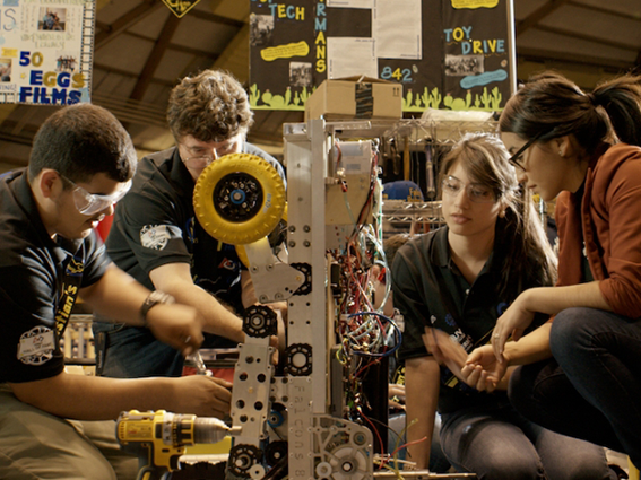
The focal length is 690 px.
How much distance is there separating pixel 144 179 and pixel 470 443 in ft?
4.72

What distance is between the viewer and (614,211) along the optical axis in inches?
63.6

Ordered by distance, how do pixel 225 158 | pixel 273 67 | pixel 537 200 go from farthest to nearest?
pixel 273 67
pixel 537 200
pixel 225 158

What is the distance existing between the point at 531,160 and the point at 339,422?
2.79ft

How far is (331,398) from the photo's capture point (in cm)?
159

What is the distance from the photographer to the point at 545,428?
80.2 inches

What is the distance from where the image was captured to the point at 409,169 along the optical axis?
4.22m

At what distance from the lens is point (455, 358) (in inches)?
84.4

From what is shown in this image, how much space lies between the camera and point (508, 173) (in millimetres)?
2255

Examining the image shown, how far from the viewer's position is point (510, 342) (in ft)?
6.07

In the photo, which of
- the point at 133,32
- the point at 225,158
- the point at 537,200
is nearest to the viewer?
the point at 225,158

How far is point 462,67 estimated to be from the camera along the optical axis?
14.7 ft

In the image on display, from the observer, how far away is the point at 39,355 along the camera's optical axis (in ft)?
5.71

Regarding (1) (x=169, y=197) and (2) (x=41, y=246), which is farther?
(1) (x=169, y=197)

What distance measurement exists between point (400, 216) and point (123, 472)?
2218 millimetres

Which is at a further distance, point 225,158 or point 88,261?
point 88,261

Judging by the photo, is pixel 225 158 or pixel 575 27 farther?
pixel 575 27

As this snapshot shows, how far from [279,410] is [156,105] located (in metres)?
7.56

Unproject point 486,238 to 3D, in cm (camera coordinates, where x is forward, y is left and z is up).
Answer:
(231, -55, 0)

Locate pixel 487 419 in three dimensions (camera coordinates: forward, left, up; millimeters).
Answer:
(2129, -513, -551)

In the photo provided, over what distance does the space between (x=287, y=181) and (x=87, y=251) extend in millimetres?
894

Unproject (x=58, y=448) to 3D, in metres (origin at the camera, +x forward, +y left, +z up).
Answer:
(1.72, 0.65, -0.52)

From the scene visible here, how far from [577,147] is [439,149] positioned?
2357mm
